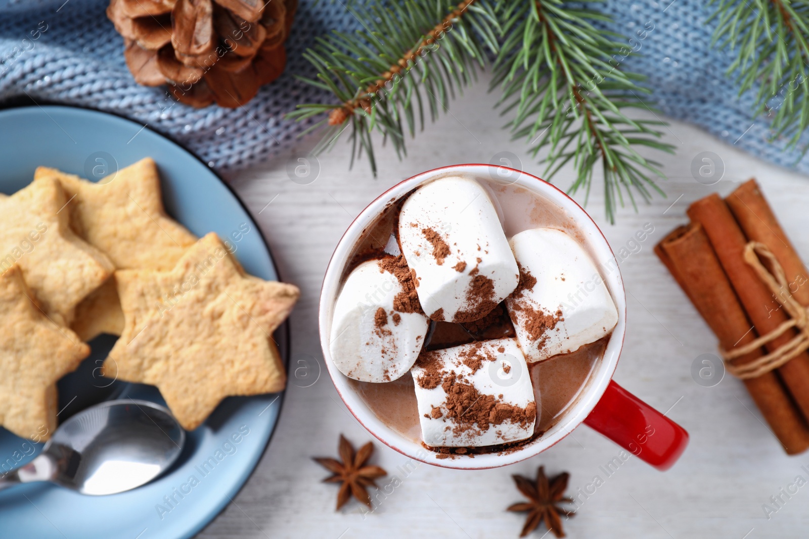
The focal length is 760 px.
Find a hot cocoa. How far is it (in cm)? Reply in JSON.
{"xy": [470, 316], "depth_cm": 20.0}
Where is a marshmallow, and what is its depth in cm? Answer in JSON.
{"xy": [455, 249], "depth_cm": 19.4}
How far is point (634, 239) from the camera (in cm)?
27.1
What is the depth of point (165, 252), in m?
0.25
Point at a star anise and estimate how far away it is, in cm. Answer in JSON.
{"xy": [352, 472], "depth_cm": 27.3}
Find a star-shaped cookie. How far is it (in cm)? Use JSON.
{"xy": [200, 331], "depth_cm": 25.1}
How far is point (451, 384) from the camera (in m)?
0.20
